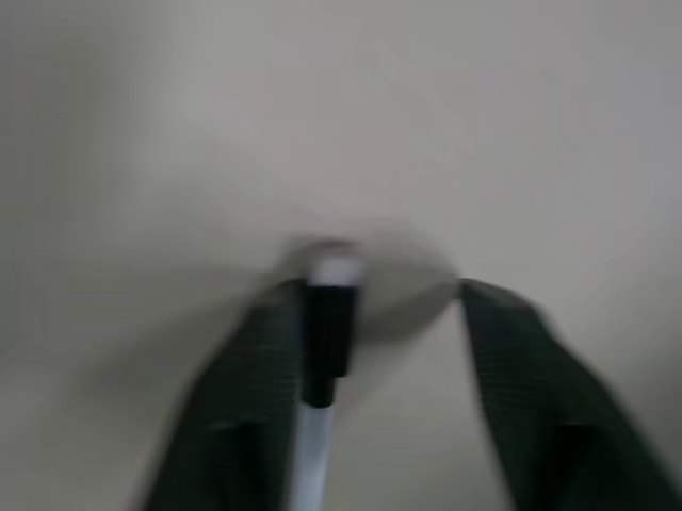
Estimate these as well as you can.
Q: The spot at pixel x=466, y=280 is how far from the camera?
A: About 10.2 centimeters.
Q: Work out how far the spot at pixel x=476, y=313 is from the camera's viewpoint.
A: Close to 9.8 centimeters.
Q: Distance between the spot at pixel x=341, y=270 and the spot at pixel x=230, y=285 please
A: ~2.7 centimeters
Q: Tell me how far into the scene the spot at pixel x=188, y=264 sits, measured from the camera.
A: 9.8 centimeters.
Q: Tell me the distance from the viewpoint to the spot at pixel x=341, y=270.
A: 9.9 centimeters or so.
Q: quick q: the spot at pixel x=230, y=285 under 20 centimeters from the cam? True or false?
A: True
